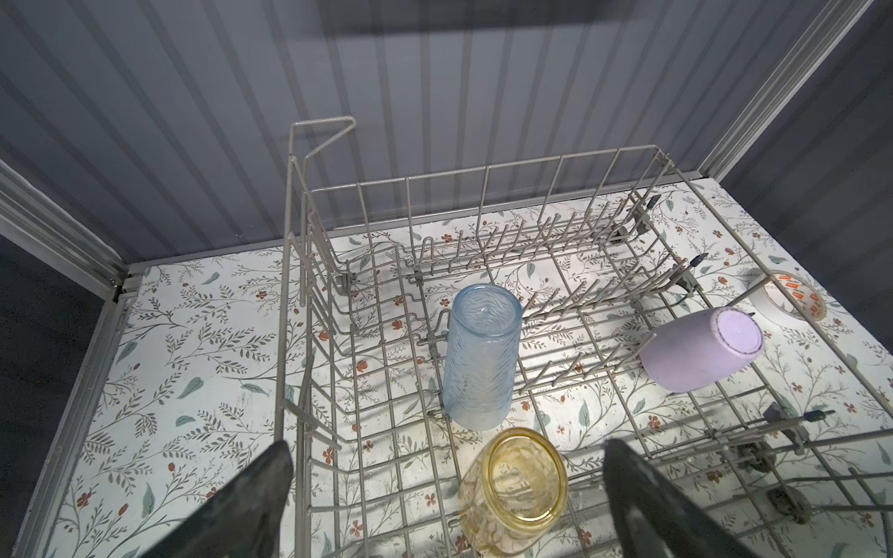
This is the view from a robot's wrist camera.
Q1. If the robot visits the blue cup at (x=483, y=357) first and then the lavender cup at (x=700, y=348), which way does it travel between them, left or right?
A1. right

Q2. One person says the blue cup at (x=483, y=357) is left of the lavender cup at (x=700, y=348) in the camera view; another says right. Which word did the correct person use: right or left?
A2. left

